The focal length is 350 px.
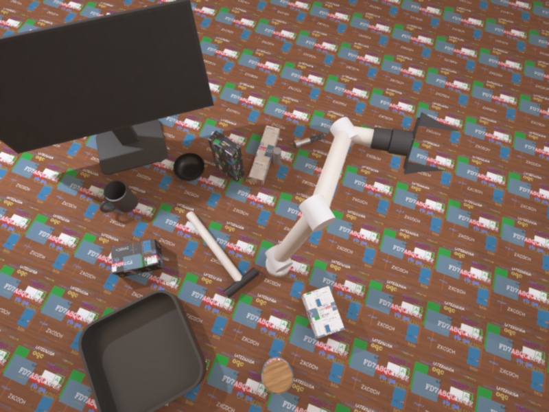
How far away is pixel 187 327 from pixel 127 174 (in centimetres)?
54.0

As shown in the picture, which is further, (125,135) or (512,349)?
(125,135)

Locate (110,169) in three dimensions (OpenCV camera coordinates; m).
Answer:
(-0.532, -0.119, 1.147)

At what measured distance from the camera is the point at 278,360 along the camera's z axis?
822 mm

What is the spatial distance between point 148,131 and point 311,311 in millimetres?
794

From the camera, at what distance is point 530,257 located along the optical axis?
107.0 centimetres

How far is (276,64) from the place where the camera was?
132.9cm

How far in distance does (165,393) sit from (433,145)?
1.118 m

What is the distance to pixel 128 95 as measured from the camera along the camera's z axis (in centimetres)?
97.6

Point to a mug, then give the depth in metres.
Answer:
[115,193], 1.092 metres

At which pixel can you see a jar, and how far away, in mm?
(277, 375), 808 mm

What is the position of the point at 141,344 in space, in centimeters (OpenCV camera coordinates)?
(-36.2, 37.7, 96.2)

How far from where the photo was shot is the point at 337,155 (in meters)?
0.834

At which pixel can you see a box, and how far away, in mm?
[226, 156], 1016 mm

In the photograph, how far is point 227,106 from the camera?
1256mm

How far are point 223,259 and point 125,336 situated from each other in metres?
0.335

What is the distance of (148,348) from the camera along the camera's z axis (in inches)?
37.72

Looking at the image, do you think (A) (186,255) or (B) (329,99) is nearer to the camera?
(A) (186,255)

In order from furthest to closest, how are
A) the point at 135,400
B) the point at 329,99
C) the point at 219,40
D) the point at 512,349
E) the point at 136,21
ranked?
the point at 219,40 > the point at 329,99 > the point at 512,349 > the point at 135,400 > the point at 136,21

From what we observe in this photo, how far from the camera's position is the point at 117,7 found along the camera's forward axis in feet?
4.671
